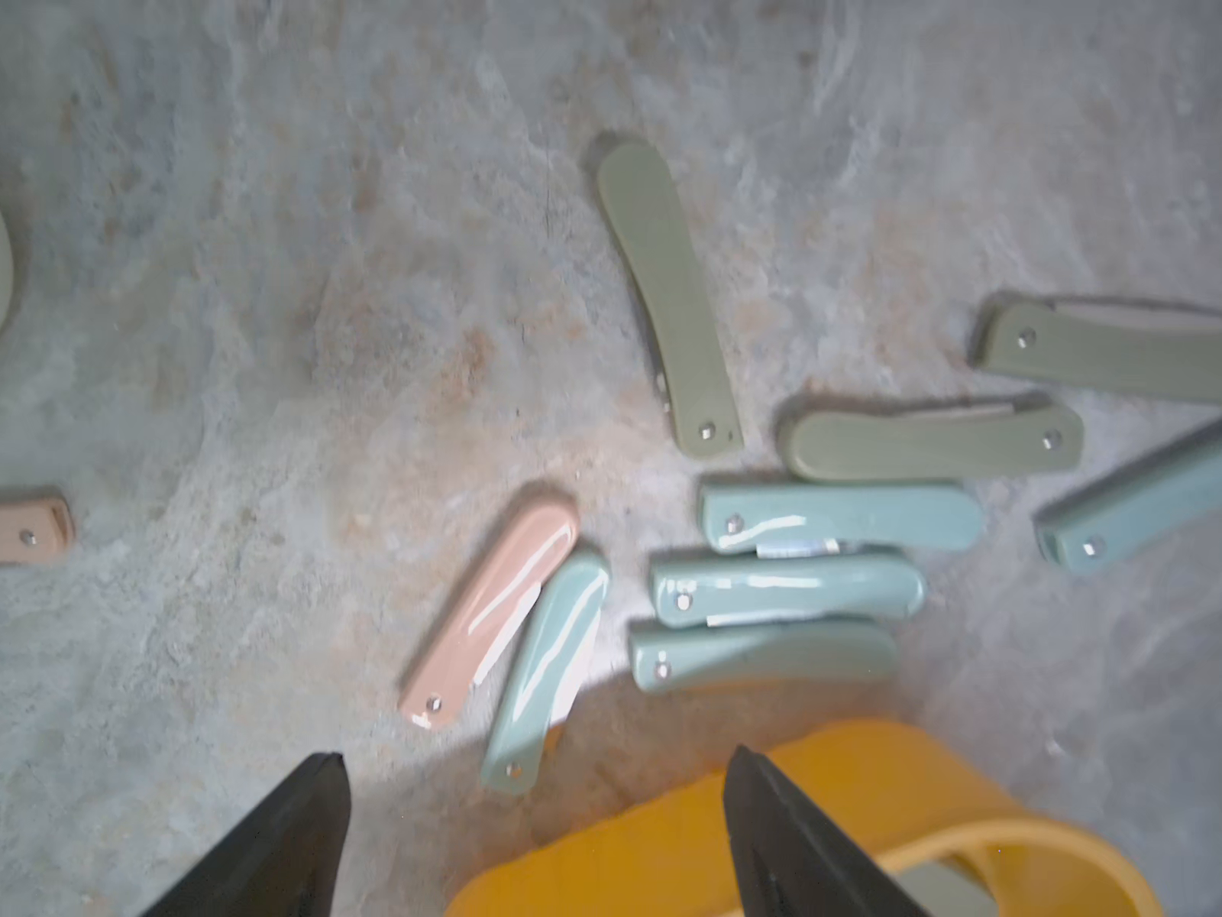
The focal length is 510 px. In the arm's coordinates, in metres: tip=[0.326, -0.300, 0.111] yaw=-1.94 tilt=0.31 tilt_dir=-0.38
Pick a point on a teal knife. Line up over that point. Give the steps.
Teal knife: pixel (543, 666)
Spot straight below the gripper: (540, 590)
Error right in the image ≈ 0.001 m
Error up in the image ≈ -0.027 m
Image right, in the arm's axes = (cos(yaw), sin(yaw)) = (cos(-1.94), sin(-1.94)) = (-0.361, -0.933)
Image up, in the arm's axes = (-sin(yaw), cos(yaw)) = (0.933, -0.361)
Move = error right × image right + error up × image up = 0.001 × (-0.361, -0.933) + (-0.027) × (0.933, -0.361) = (-0.026, 0.009) m
New position = tip + move = (0.326, -0.300) + (-0.026, 0.009) = (0.300, -0.291) m
Length of the move = √((-0.026)² + 0.009²) = 0.028 m
Lined up before the move (within 0.02 m)? 0.028 ≥ 0.02, so no
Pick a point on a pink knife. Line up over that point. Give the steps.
Pink knife: pixel (492, 610)
Spot straight below the gripper: (540, 590)
Error right in the image ≈ -0.017 m
Error up in the image ≈ -0.006 m
Image right, in the arm's axes = (cos(yaw), sin(yaw)) = (cos(-1.94), sin(-1.94)) = (-0.361, -0.933)
Image up, in the arm's axes = (-sin(yaw), cos(yaw)) = (0.933, -0.361)
Move = error right × image right + error up × image up = -0.017 × (-0.361, -0.933) + (-0.006) × (0.933, -0.361) = (0.001, 0.018) m
New position = tip + move = (0.326, -0.300) + (0.001, 0.018) = (0.327, -0.282) m
Length of the move = √(0.001² + 0.018²) = 0.018 m
Lined up before the move (within 0.02 m)? 0.018 < 0.02, so yes
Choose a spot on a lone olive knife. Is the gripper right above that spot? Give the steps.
Lone olive knife: pixel (667, 293)
Spot straight below the gripper: (540, 590)
Error right in the image ≈ 0.042 m
Error up in the image ≈ 0.093 m
Image right, in the arm's axes = (cos(yaw), sin(yaw)) = (cos(-1.94), sin(-1.94)) = (-0.361, -0.933)
Image up, in the arm's axes = (-sin(yaw), cos(yaw)) = (0.933, -0.361)
Move = error right × image right + error up × image up = 0.042 × (-0.361, -0.933) + 0.093 × (0.933, -0.361) = (0.072, -0.073) m
New position = tip + move = (0.326, -0.300) + (0.072, -0.073) = (0.398, -0.373) m
Length of the move = √(0.072² + (-0.073)²) = 0.103 m
Lined up (within 0.02 m)? 0.103 ≥ 0.02, so no
